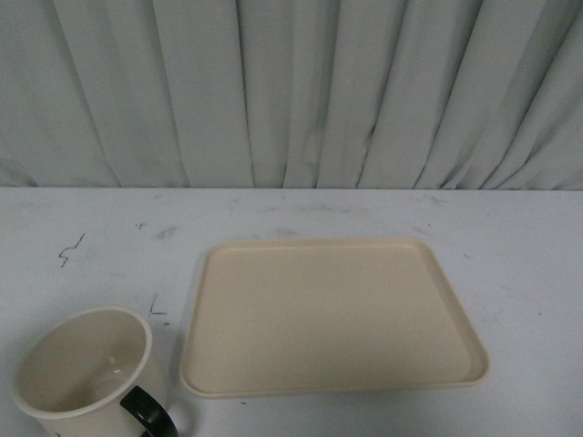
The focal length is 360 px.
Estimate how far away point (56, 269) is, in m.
0.46
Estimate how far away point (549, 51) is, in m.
0.49
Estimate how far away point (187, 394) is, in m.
0.33
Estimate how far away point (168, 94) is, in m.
0.51
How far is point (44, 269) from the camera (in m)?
0.47
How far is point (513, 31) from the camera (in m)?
0.44
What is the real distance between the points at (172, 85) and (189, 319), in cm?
32.0
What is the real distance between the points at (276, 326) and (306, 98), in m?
0.31
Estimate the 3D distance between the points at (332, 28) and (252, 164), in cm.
23.6
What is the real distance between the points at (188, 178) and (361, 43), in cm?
34.8
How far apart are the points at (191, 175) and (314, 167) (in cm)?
20.8
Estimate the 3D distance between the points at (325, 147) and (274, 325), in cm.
29.2
